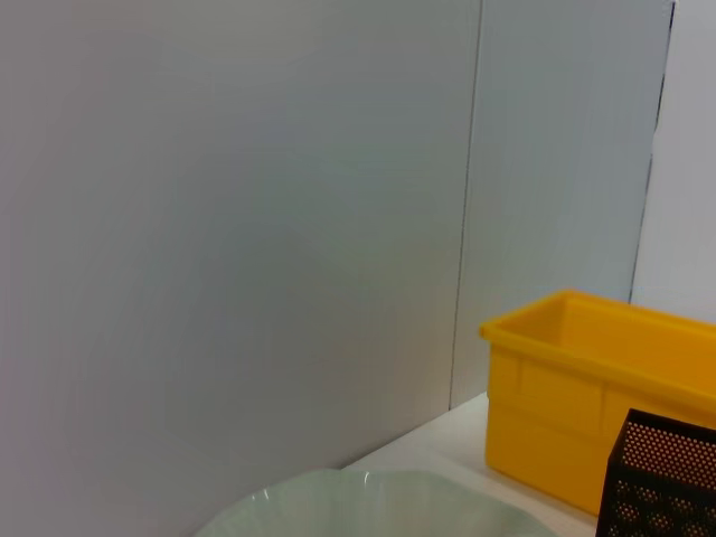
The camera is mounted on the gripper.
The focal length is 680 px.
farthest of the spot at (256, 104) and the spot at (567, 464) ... The spot at (567, 464).
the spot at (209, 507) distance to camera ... 44.6 cm.
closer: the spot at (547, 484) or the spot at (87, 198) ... The spot at (87, 198).
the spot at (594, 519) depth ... 48.4 cm.
